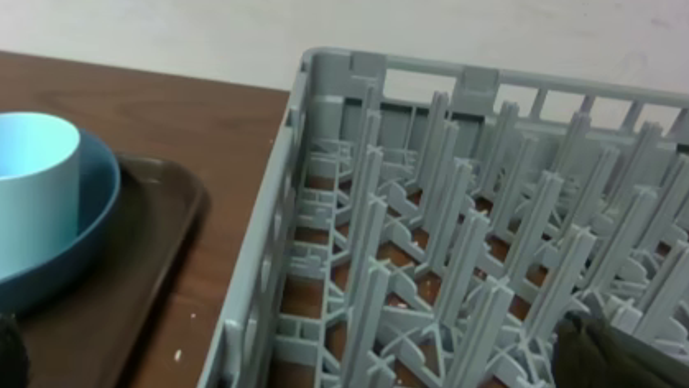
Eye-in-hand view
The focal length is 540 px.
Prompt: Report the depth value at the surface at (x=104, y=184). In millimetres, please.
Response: 340mm.

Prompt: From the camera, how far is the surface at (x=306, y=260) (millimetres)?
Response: 349mm.

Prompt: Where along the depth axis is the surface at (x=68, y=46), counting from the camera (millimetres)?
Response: 594mm.

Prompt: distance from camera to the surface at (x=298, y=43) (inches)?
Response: 23.0in.

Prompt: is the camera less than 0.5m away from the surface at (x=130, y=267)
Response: Yes.

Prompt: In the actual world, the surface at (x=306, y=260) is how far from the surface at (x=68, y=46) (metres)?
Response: 0.449m.

